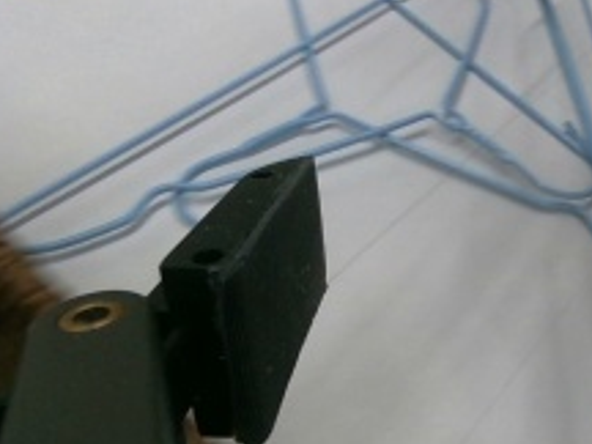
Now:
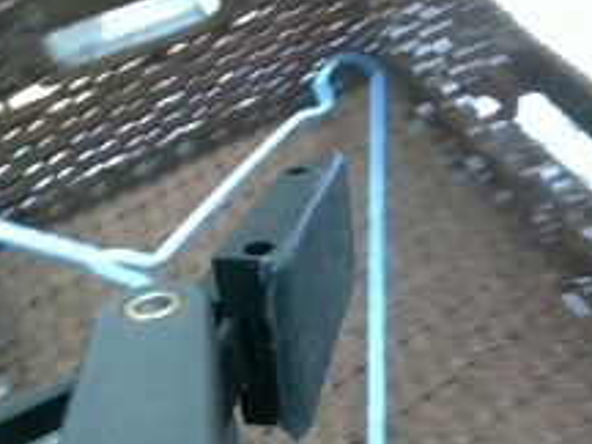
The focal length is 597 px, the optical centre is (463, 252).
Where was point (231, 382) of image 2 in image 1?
on the gripper
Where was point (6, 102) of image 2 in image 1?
out of view
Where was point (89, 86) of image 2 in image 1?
out of view
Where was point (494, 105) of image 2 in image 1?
out of view
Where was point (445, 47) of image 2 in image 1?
out of view
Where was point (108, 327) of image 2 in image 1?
on the gripper
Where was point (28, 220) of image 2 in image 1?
out of view
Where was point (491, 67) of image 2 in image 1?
out of view
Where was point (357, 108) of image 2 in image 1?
out of view
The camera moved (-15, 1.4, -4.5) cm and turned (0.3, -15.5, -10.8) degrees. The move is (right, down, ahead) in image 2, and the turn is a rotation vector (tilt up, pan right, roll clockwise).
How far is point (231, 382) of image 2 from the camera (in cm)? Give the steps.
Match in image 1: it moves with the camera, so can't triangulate
Depth by eye: about 7.8 cm
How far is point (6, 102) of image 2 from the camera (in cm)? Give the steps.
Match in image 1: out of view, so can't triangulate
Depth by eye: about 27.7 cm
